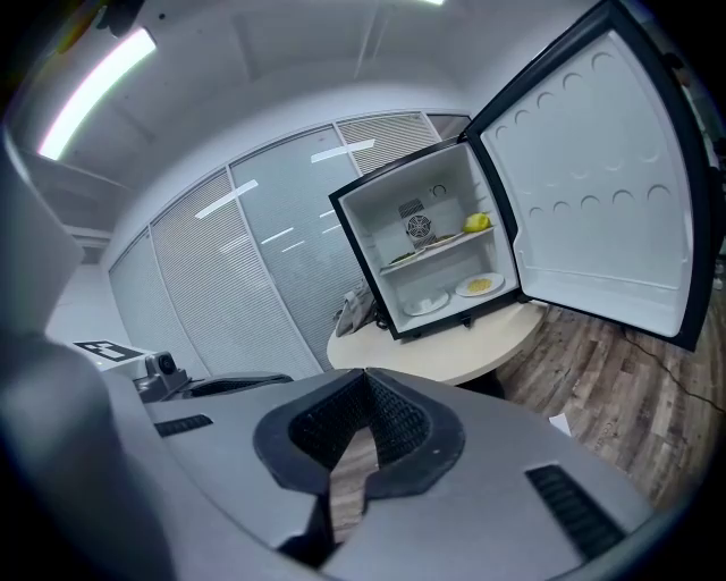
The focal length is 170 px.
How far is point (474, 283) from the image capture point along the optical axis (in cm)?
50.8

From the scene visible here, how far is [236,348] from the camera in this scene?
1.318 meters

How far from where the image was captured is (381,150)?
148.5 cm

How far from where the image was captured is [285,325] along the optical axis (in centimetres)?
139.5

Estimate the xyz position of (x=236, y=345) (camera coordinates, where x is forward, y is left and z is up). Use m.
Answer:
(1.317, 1.180, -0.556)

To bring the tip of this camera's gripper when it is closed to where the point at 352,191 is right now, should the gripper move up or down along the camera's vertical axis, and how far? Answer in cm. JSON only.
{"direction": "up", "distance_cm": 30.1}

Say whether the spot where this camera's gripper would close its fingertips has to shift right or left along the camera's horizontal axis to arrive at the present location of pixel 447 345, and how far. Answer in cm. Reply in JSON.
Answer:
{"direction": "right", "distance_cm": 22.3}

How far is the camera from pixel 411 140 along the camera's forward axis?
5.022 feet

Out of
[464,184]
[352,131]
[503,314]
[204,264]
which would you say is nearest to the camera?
[503,314]

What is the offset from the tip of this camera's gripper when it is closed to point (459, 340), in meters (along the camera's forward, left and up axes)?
(0.294, -0.254, -0.092)

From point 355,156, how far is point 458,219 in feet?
4.634

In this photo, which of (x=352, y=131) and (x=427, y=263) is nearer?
(x=427, y=263)

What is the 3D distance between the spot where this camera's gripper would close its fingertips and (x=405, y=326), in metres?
0.418

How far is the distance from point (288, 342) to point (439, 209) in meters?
1.492

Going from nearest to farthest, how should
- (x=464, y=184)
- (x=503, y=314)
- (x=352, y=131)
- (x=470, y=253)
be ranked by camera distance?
(x=503, y=314)
(x=464, y=184)
(x=470, y=253)
(x=352, y=131)

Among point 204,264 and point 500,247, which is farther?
point 204,264

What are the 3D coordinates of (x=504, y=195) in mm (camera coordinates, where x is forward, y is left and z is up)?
(300, -317, 203)

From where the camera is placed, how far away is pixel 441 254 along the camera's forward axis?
1.999 feet

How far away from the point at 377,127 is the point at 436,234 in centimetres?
172.8

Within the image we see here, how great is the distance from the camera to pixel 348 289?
1.470 meters

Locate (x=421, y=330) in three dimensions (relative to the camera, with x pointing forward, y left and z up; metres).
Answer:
(0.481, -0.166, -0.134)

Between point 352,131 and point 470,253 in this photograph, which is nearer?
point 470,253

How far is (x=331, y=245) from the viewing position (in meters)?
1.420

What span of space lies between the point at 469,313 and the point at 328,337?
4.170 feet

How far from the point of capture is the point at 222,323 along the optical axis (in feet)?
4.197

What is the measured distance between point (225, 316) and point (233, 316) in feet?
0.277

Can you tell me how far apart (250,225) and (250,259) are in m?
0.298
